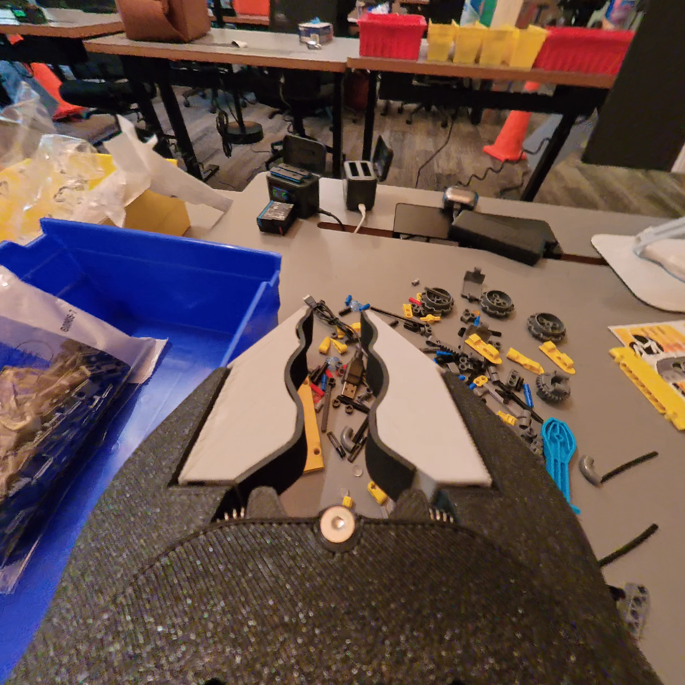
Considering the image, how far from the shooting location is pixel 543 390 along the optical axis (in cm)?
26.6

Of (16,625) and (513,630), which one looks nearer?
(513,630)

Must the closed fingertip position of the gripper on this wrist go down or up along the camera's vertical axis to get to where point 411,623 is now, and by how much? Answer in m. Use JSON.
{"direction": "down", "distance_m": 0.055}

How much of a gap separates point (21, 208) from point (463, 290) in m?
0.516

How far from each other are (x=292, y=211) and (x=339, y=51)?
1.508m

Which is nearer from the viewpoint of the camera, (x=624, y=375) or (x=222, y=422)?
(x=222, y=422)

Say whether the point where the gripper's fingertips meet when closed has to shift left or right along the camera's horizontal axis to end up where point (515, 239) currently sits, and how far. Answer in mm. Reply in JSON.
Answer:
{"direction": "right", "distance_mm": 246}

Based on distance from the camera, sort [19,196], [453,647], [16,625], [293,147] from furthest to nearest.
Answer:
1. [293,147]
2. [19,196]
3. [16,625]
4. [453,647]

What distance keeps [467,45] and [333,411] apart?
1.622 meters

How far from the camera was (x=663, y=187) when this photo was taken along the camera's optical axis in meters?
2.378

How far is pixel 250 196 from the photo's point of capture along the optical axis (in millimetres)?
497

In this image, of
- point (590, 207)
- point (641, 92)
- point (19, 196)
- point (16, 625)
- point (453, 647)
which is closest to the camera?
point (453, 647)

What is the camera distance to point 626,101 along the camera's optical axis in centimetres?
25.2

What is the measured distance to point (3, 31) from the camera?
1295mm

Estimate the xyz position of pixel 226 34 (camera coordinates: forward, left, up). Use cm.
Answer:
(157.7, 63.9, 169.0)

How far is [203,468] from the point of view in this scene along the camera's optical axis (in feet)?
0.215

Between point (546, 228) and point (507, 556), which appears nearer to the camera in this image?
point (507, 556)

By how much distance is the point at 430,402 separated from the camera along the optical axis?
0.083 m

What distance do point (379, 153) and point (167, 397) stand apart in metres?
0.473

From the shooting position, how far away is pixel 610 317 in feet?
1.138

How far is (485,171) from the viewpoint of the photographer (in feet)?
8.071

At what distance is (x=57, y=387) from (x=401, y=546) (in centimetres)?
27.2

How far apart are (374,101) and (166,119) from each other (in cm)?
263.9

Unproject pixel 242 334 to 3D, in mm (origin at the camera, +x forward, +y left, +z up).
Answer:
(180, 63, 5)

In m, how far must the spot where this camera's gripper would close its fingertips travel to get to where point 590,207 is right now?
2.829

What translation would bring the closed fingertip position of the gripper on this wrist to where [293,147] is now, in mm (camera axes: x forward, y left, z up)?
(293, 76, 288)

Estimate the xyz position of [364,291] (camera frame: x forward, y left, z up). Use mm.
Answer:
(358, -28, 63)
